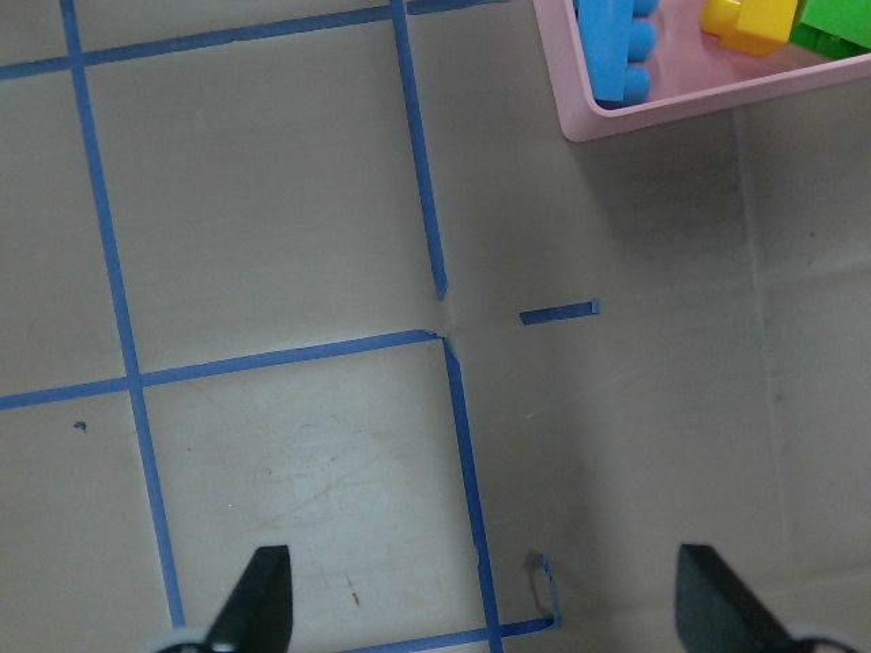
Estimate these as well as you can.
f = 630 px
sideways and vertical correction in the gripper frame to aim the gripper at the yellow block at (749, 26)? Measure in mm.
205 right / 238 up
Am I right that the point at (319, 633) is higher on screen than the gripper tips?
no
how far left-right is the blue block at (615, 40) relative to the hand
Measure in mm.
107 right
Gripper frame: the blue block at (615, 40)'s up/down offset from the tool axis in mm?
225 up
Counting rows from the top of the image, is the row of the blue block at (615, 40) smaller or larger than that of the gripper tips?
smaller
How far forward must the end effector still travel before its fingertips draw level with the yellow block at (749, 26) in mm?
317
